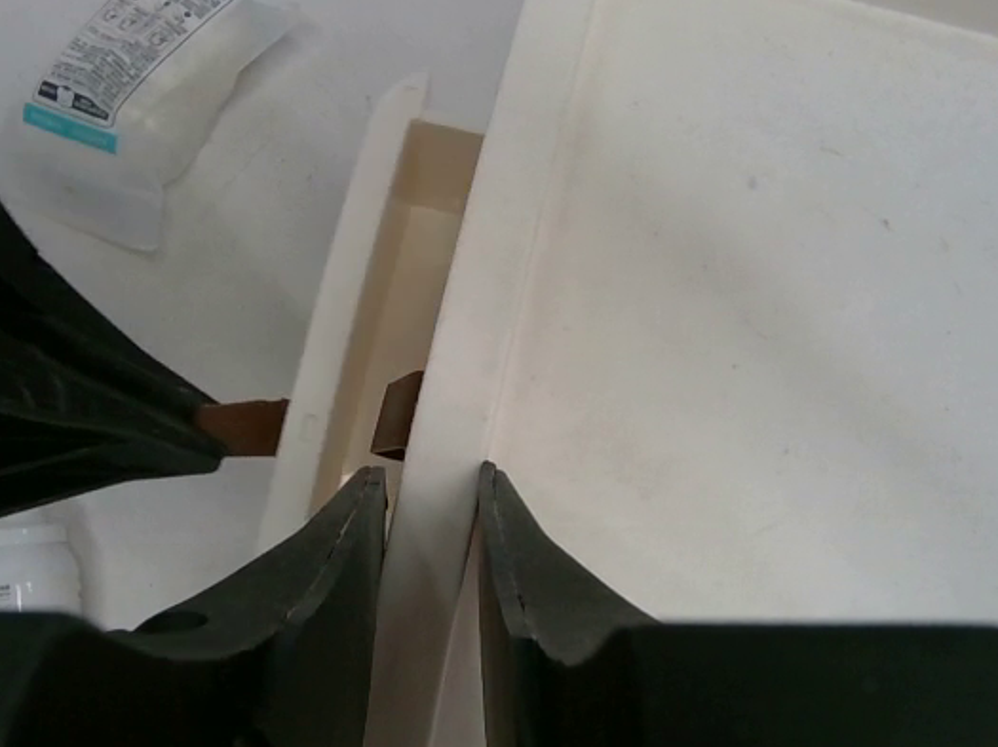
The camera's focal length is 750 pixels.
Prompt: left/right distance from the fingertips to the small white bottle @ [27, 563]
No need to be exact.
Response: Around 19 centimetres to the left.

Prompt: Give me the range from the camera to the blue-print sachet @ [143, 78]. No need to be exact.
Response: Somewhere near 37 centimetres.

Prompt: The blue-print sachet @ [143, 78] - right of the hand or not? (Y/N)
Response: N.

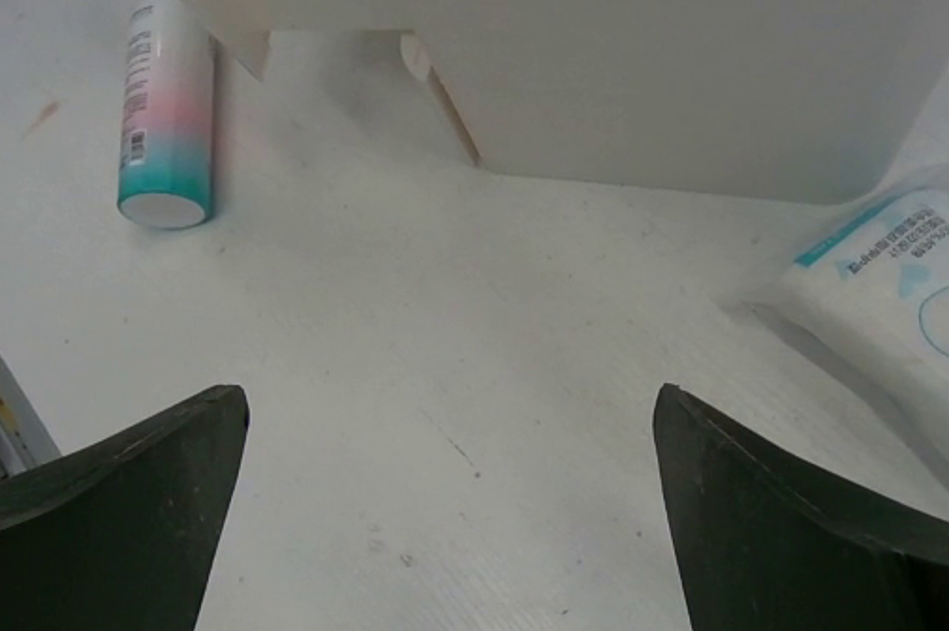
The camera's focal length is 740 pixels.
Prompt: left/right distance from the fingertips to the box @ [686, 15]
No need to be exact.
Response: Around 7 centimetres to the right.

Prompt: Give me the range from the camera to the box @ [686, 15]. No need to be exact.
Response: Somewhere near 21 centimetres.

